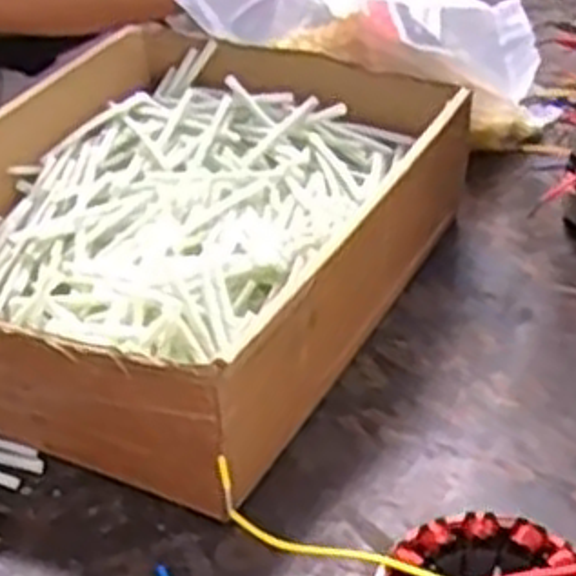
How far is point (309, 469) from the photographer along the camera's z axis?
0.560 m

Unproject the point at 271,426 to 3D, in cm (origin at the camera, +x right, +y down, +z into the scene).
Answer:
(-0.8, 6.6, 55.2)

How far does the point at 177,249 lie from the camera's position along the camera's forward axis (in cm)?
62.3

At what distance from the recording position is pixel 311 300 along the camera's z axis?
54.3 centimetres

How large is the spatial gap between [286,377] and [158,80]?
11.79 inches

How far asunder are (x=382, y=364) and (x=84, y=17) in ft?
1.552

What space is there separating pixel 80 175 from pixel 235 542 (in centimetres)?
26.9

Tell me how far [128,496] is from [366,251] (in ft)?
0.559

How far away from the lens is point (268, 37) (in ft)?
2.614

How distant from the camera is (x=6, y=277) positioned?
0.639 m

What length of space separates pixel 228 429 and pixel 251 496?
0.055 meters

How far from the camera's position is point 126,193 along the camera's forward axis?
685 mm

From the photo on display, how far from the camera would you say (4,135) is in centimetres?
67.1

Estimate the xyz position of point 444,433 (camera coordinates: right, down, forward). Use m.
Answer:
(0.077, 0.073, 0.578)

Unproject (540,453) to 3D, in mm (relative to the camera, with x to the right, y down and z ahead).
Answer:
(123, 81, 568)

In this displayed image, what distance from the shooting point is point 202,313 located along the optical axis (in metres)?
0.571

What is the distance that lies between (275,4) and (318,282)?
0.297 m

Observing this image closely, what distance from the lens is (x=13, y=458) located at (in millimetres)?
562
